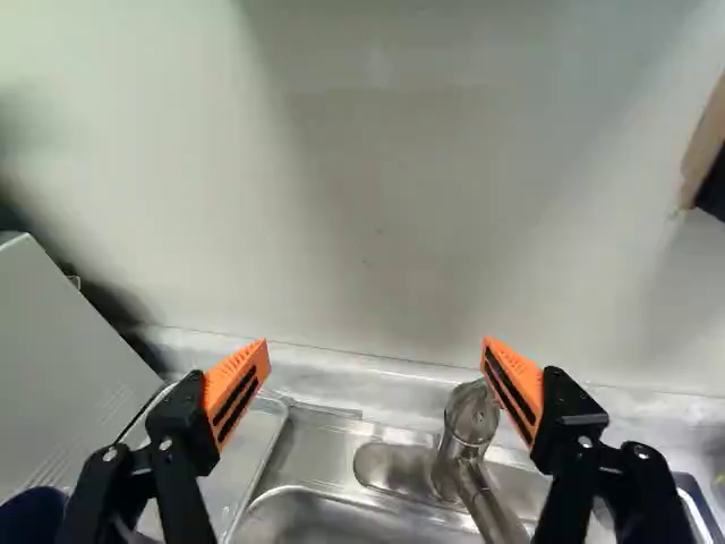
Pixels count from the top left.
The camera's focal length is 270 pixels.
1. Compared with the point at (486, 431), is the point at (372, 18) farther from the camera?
Nope
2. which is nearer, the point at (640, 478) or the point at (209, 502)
The point at (640, 478)
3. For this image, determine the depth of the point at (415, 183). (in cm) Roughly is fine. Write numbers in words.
Twenty-four centimetres
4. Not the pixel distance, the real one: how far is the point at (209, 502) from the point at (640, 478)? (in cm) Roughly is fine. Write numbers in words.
Forty-six centimetres
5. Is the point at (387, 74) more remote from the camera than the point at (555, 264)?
Nope
